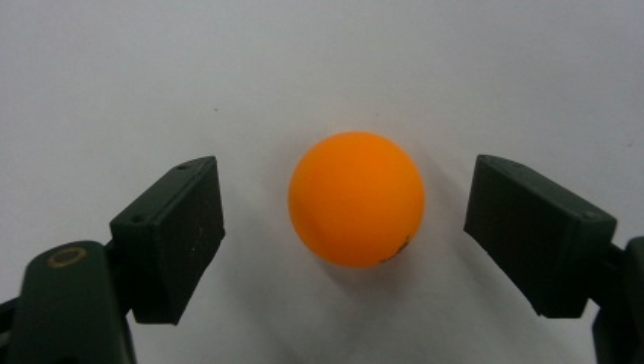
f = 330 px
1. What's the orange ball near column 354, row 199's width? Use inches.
1.5 in
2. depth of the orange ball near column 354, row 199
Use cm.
8.6 cm
